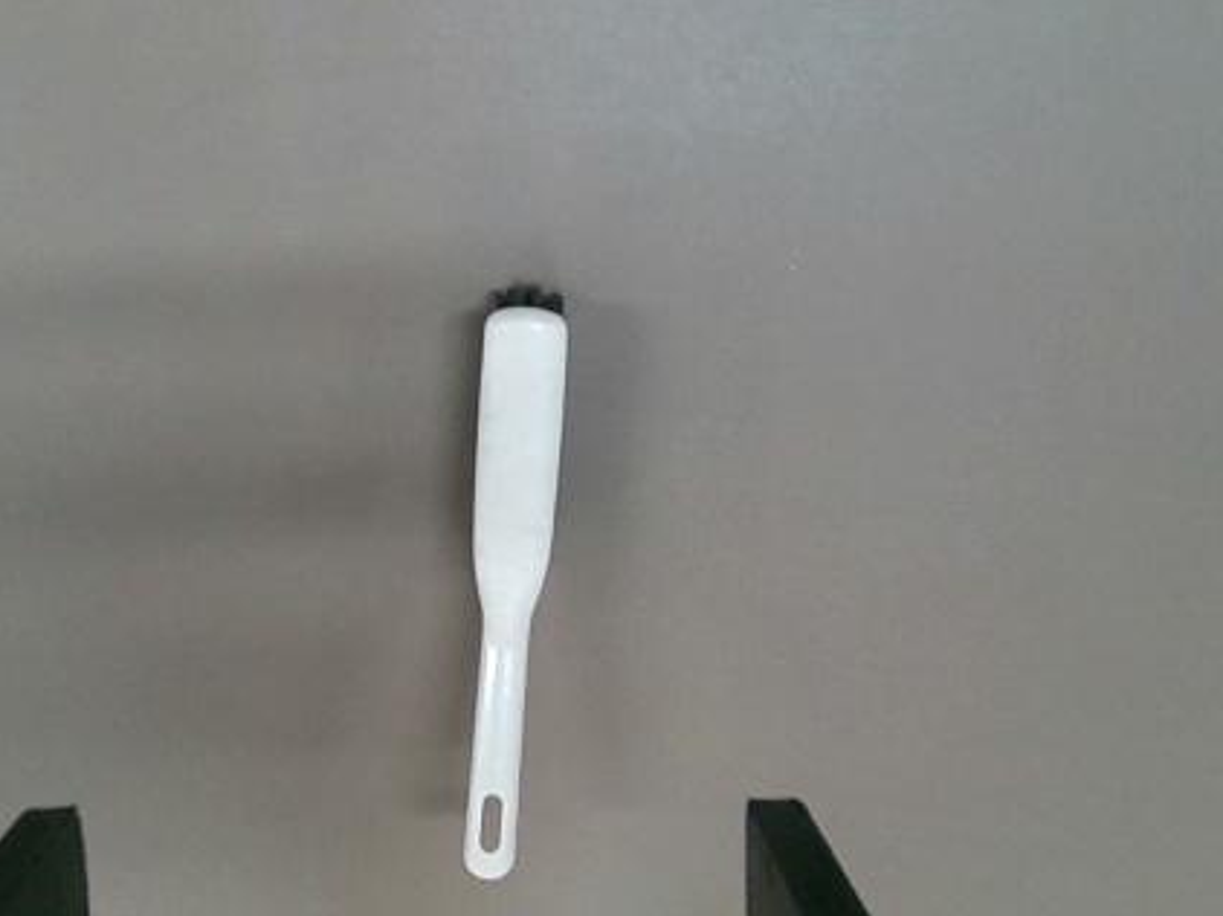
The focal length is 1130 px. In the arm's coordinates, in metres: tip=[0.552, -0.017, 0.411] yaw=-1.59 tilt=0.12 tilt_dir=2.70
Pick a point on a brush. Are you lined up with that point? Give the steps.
Brush: at (526, 334)
Going straight down, the gripper lands at: (497, 366)
Error right in the picture ≈ 0.014 m
Error up in the picture ≈ 0.015 m
Picture right, in the arm's axes = (cos(yaw), sin(yaw)) = (cos(-1.59), sin(-1.59)) = (-0.019, -1.000)
Picture up, in the arm's axes = (-sin(yaw), cos(yaw)) = (1.000, -0.019)
Move = error right × picture right + error up × picture up = 0.014 × (-0.019, -1.000) + 0.015 × (1.000, -0.019) = (0.015, -0.014) m
New position = tip + move = (0.552, -0.017) + (0.015, -0.014) = (0.567, -0.031) m
Length of the move = √(0.015² + (-0.014)²) = 0.021 m
Lined up (within 0.02 m)? 0.021 ≥ 0.02, so no
